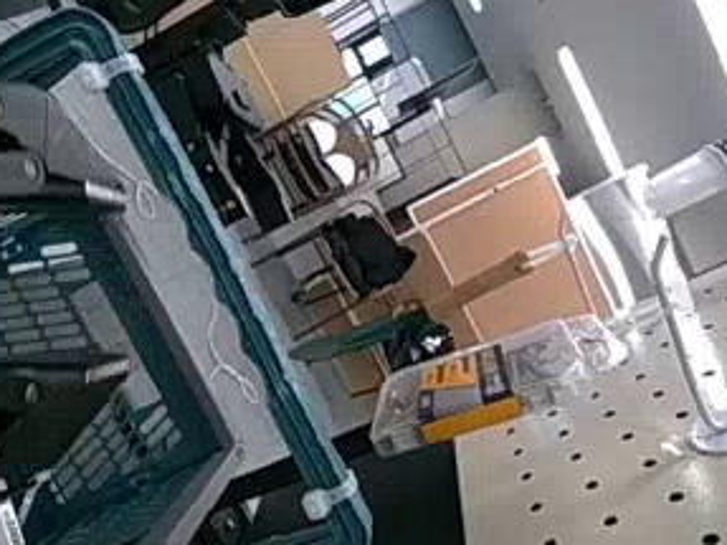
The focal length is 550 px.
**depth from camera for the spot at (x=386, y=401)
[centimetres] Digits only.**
28.2

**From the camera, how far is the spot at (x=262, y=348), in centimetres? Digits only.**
17.7

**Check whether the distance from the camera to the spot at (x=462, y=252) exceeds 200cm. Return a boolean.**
true

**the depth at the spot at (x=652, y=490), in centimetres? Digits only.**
25.0

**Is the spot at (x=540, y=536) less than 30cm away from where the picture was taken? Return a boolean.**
true

